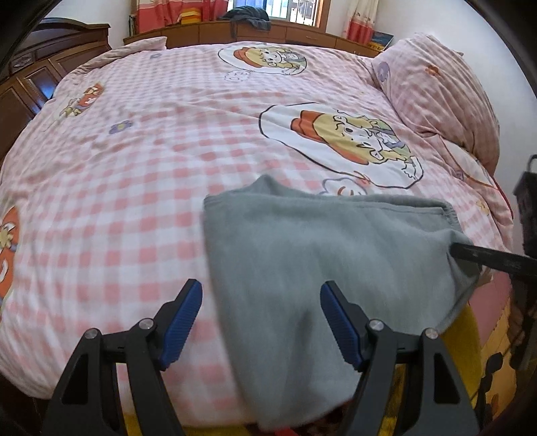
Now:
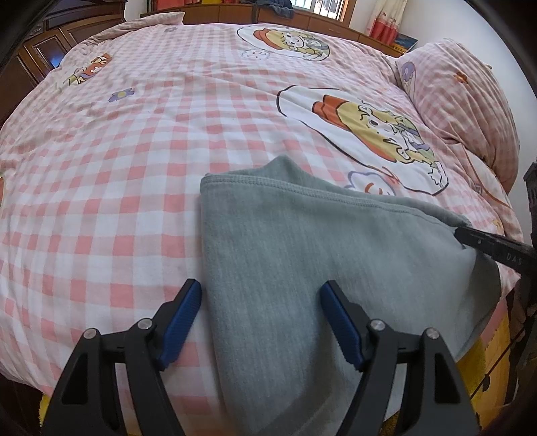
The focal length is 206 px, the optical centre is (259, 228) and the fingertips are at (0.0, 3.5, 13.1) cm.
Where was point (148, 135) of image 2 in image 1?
[154, 165]
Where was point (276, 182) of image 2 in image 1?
[261, 195]
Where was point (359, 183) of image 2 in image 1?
[332, 188]
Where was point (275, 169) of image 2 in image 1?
[259, 186]
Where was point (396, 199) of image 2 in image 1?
[363, 197]
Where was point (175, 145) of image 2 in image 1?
[177, 173]
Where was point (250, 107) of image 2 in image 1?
[236, 132]
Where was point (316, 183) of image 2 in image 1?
[294, 194]
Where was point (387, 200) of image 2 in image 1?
[357, 199]
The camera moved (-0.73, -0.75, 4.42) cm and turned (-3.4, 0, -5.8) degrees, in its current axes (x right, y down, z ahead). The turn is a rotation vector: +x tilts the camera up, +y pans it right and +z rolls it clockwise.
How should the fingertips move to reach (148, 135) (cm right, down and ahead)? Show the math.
Match in image 1: (154, 165)
Lens distortion: too large to triangulate
Depth by eye: about 17.8 cm
Right of the camera: about -11.7 cm
Down from the camera: about -9.9 cm
Offset = (right, down, depth) - fingertips = (-11.7, -9.9, 17.8) - (0.0, 3.5, 13.1) = (-11.7, -13.4, 4.7) cm
Between the fingers? no
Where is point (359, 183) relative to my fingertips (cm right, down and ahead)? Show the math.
Match in image 1: (332, 188)
Lens distortion: too large to triangulate
Depth by eye: about 18.1 cm
Right of the camera: about 9.8 cm
Down from the camera: about -4.5 cm
Offset = (right, down, depth) - fingertips = (9.8, -4.5, 18.1) - (0.0, 3.5, 13.1) = (9.8, -8.0, 5.0) cm
Between the fingers? no
